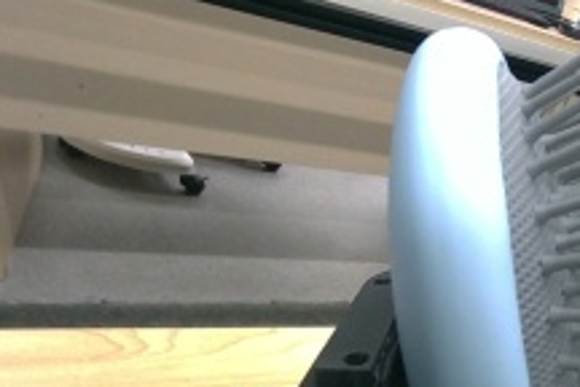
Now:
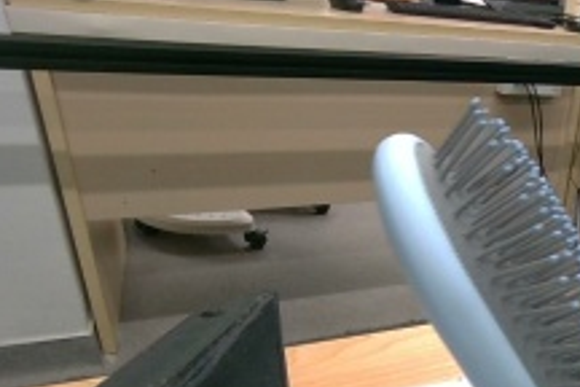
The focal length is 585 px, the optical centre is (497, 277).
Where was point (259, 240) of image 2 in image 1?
[196, 186]
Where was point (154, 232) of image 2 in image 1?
[78, 155]
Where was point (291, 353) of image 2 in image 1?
[170, 336]
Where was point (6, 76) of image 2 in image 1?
out of view
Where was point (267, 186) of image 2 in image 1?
[213, 130]
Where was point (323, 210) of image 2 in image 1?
[273, 168]
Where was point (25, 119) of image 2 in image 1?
out of view
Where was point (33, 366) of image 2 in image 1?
out of view
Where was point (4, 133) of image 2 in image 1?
out of view
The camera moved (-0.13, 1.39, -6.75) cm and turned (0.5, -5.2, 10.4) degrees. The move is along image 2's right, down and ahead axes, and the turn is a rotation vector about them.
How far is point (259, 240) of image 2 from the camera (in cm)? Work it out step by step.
Same point in image 1: (196, 186)
Lens distortion: small
Corrected for the turn = (196, 186) rotated by (-0.5, 5.2, -10.4) degrees = (250, 244)
Parallax in x = 250 - 259 = -9 px, too small to triangulate
Depth ~ 179.9 cm
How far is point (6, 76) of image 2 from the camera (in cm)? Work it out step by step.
Same point in image 1: out of view, so can't triangulate
Depth ~ 99.1 cm
